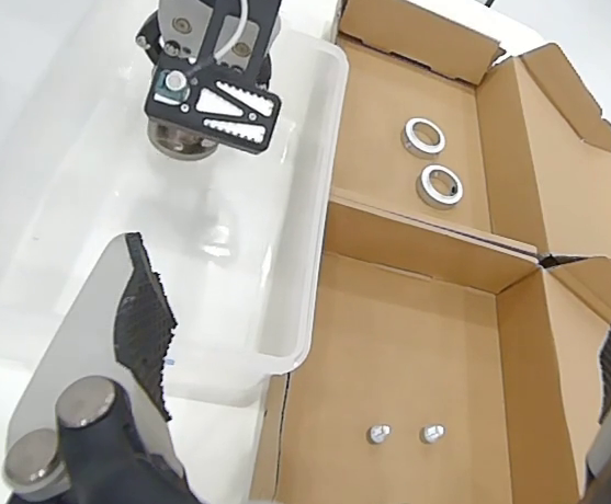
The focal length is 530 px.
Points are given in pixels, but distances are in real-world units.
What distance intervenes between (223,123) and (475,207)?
342 millimetres

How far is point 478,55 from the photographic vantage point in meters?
0.634

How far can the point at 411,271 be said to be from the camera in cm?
48.5

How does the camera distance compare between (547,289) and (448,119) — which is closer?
(547,289)

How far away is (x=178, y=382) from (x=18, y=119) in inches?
7.46

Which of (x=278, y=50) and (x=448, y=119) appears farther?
(x=448, y=119)

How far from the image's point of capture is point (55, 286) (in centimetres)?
39.7

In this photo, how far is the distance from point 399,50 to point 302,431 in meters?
0.460

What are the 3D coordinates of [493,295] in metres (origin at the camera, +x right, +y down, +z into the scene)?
(0.178, 0.045, 0.502)

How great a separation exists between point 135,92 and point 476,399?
39.9cm

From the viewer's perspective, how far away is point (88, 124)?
464mm

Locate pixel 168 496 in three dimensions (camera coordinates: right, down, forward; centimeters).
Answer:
(-1.7, 3.1, 7.6)

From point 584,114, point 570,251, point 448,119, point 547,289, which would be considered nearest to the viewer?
point 547,289

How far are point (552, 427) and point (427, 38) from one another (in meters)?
0.467

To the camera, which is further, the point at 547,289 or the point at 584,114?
the point at 584,114

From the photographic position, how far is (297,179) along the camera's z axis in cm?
46.9

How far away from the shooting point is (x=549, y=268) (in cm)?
45.5

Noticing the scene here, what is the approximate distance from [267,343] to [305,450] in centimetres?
7.8

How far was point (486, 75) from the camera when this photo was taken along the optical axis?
658 mm

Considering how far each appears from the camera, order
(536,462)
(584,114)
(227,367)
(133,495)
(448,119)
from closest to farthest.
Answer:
(133,495) < (227,367) < (536,462) < (448,119) < (584,114)

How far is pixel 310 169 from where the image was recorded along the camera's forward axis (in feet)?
1.410

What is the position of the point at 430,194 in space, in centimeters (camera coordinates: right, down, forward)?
(12.1, -5.7, 53.0)

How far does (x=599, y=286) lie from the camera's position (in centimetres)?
46.6
